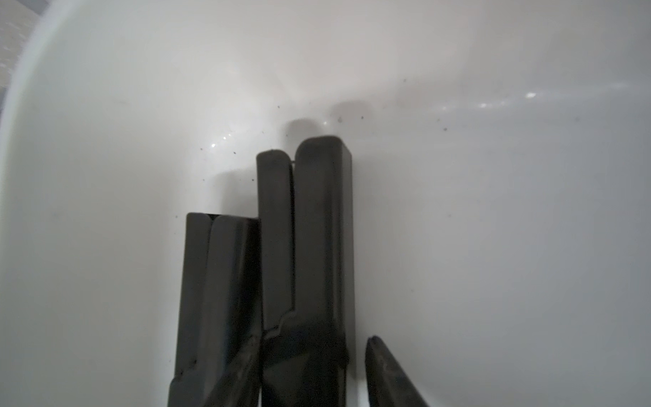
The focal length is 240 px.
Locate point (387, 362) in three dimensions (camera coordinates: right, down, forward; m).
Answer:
(0.020, 0.048, 0.077)

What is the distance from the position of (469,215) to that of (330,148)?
5.6 centimetres

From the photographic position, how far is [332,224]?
0.079 meters

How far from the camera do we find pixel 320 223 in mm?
79

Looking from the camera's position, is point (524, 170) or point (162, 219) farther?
point (162, 219)

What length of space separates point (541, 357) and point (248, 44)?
0.135 m

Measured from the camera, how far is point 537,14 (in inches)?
2.57

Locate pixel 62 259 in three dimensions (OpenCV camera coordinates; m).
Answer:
(-0.096, 0.019, 0.081)

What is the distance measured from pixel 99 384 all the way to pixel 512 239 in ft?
0.548

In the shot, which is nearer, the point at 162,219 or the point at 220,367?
the point at 220,367

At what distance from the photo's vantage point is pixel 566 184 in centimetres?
8.4

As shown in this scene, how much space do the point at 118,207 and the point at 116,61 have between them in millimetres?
54

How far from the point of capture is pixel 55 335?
0.260 ft

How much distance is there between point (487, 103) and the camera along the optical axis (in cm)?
9.0

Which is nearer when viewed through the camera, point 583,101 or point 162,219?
point 583,101

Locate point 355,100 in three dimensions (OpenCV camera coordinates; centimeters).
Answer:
(1.1, -3.7, 9.5)

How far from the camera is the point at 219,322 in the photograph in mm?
82

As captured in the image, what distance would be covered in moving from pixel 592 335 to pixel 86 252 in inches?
7.00

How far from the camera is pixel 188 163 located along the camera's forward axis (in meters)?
0.119

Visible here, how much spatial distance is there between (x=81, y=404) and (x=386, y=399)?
4.53 inches

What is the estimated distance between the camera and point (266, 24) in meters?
0.072
